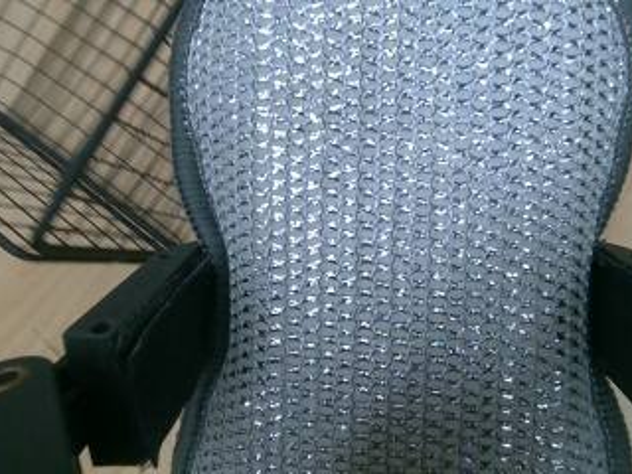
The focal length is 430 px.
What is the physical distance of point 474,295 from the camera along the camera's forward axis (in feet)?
0.248

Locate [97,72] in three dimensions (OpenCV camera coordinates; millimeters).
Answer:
(-115, -88, 236)

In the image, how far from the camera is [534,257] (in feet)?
0.246

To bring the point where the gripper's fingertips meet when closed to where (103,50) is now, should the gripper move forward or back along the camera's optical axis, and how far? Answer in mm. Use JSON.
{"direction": "forward", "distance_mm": 122}

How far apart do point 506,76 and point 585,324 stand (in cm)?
4.9

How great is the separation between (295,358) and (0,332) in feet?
0.777

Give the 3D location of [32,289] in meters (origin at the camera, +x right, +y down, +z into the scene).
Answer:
(-0.152, 0.028, 0.241)

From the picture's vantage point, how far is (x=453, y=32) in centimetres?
7.3

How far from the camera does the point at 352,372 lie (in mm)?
79

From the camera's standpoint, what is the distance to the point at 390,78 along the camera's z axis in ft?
0.243

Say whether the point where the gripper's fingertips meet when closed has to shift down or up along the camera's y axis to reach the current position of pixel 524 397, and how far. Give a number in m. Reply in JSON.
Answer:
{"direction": "down", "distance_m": 0.022}

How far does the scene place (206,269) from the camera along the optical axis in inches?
3.26

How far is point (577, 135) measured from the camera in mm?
73

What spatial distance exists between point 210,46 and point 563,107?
2.51 inches

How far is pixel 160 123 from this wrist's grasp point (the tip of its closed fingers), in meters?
0.142

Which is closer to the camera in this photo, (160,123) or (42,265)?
(160,123)

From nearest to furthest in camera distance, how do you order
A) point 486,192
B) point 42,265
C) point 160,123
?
point 486,192 < point 160,123 < point 42,265

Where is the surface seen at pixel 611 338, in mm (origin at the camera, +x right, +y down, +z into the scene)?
(55, 19, 75)

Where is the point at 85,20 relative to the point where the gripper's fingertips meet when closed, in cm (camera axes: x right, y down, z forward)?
(-14.3, -12.5, 12.9)

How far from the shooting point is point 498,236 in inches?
2.94

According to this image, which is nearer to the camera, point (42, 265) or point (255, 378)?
point (255, 378)

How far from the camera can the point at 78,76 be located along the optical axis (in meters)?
0.241

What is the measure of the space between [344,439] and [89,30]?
250mm

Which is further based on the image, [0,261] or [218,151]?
[0,261]

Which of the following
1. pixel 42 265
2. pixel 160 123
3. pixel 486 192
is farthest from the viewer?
pixel 42 265

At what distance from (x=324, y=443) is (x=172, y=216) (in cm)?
15.8

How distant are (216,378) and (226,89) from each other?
2.14 inches
